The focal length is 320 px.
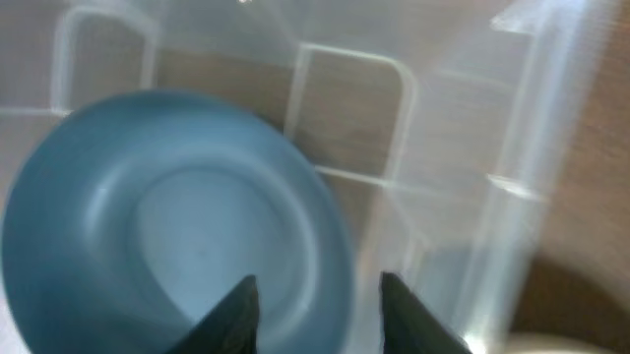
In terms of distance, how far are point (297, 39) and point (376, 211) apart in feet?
0.401

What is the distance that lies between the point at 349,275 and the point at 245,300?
14.5 cm

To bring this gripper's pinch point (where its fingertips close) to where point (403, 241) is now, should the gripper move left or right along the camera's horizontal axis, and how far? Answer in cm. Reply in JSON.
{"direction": "right", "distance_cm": 6.0}

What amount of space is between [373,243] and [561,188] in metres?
0.119

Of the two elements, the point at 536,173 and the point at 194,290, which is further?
the point at 194,290

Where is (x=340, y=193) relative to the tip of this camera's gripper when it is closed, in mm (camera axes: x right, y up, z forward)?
(19, 23, 116)

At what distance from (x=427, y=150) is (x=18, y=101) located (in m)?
0.301

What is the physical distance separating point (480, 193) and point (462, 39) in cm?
9.5

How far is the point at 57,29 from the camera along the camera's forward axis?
9.04 inches

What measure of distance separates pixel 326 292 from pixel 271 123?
120 millimetres

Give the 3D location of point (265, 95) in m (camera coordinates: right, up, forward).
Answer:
(-0.031, 0.053, 0.212)

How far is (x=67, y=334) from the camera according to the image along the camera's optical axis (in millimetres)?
197

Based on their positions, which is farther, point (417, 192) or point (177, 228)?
point (177, 228)

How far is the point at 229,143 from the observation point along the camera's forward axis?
21.6 centimetres

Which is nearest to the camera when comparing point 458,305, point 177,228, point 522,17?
point 522,17

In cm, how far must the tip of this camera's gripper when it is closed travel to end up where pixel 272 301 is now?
13.8

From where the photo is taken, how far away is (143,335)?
21.9cm

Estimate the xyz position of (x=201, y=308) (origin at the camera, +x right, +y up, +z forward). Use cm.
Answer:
(-8.0, -9.6, 23.1)

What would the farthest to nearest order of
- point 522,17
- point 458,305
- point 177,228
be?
point 177,228 > point 458,305 > point 522,17

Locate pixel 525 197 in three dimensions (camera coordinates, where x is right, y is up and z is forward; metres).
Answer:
(0.131, -0.013, 0.196)

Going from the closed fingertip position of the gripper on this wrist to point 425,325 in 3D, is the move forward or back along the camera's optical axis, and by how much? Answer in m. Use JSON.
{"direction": "back", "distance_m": 0.030}

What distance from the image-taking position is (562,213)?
19.3 centimetres

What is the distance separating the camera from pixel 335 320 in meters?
0.213

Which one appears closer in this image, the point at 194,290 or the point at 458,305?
the point at 458,305

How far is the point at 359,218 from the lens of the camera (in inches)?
8.29

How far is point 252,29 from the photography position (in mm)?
209

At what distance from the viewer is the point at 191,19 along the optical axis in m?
0.215
